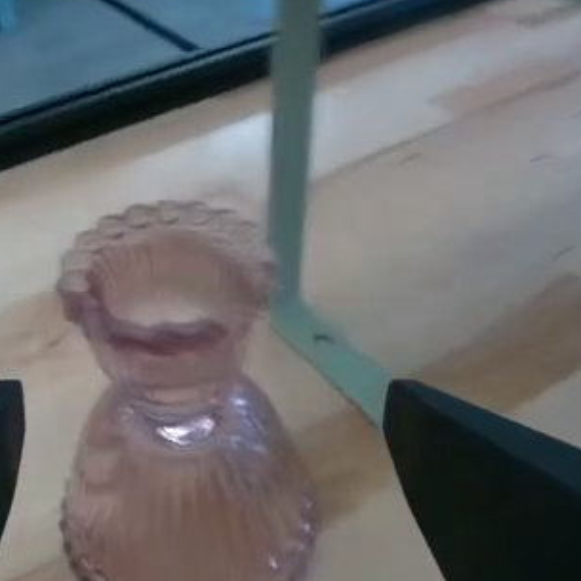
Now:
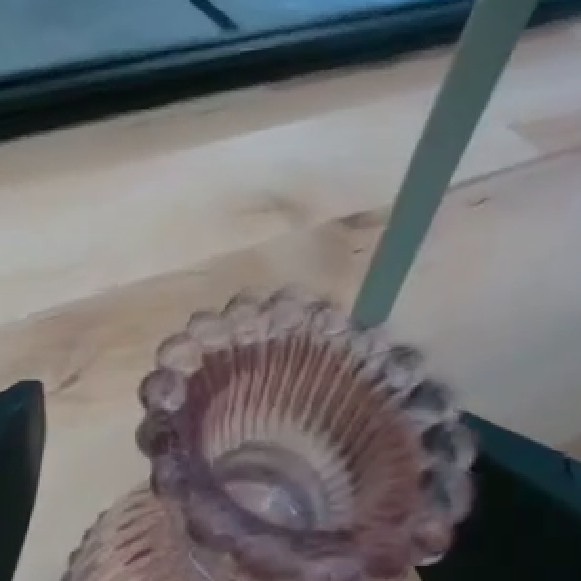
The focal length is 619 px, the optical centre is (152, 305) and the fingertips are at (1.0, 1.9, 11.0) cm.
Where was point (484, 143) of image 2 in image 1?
[405, 117]
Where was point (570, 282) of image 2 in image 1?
[479, 214]
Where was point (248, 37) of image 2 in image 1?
[194, 56]
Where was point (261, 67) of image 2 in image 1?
[211, 81]
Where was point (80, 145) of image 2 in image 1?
[55, 167]
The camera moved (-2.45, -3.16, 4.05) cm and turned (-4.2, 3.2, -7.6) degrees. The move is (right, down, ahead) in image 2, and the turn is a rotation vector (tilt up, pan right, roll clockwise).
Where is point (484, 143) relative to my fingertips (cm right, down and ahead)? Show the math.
Match in image 1: (405, 117)
Lens distortion: small
With the camera's turn undone = (405, 117) rotated by (4.2, -3.2, 7.6) degrees = (396, 104)
Parallax in x = 396 - 484 = -88 px
Pixels from centre = 396 - 152 = 244 px
Depth = (focal length * move right - pixels from centre * move ahead) / parallax = (619 * (-2.45) - 244 * 4.05) / (-88) = (-1516.55 - 988.2) / (-88) = -2504.75 / (-88) = 28.5 cm
Right of the camera ≈ 15.5 cm
Down from the camera ≈ -7.5 cm
Offset = (right, down, depth) - fingertips = (15.5, -7.5, 28.5) - (1.0, 1.9, 11.0) = (14.5, -9.4, 17.5) cm
Between the fingers? no
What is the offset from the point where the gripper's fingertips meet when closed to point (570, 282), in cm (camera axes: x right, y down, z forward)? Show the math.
Match in image 1: (479, 214)
Lens distortion: small
With the camera's turn undone = (479, 214) rotated by (4.2, -3.2, 7.6) degrees = (451, 212)
Parallax in x = 451 - 570 = -119 px
Pixels from centre = 451 - 152 = 299 px
Depth = (focal length * move right - pixels from centre * move ahead) / parallax = (619 * (-2.45) - 299 * 4.05) / (-119) = (-1516.55 - 1210.95) / (-119) = -2727.5 / (-119) = 22.9 cm
Right of the camera ≈ 15.7 cm
Down from the camera ≈ -0.9 cm
Offset = (right, down, depth) - fingertips = (15.7, -0.9, 22.9) - (1.0, 1.9, 11.0) = (14.7, -2.8, 11.9) cm
Between the fingers? no
